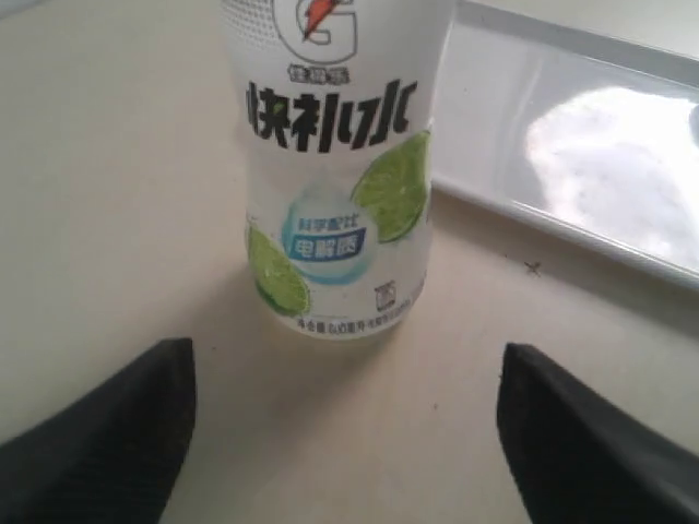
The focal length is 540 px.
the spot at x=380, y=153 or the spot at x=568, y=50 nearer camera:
The spot at x=380, y=153
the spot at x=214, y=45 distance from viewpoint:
352 mm
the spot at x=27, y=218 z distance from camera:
241 mm
